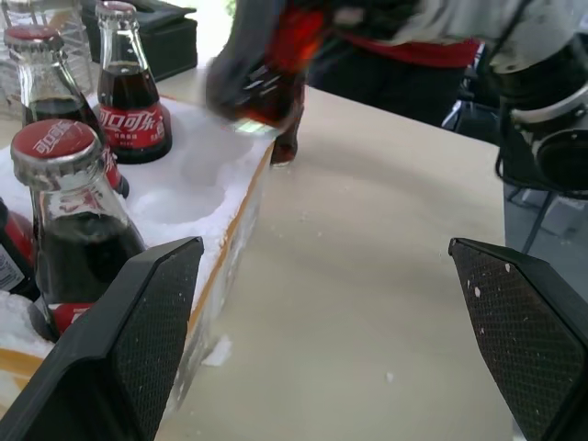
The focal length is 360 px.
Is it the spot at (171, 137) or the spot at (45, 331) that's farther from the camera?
the spot at (171, 137)
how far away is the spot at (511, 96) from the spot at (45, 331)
37.2 cm
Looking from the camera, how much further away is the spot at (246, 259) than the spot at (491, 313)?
25.5 cm
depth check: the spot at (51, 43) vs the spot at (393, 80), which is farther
the spot at (393, 80)
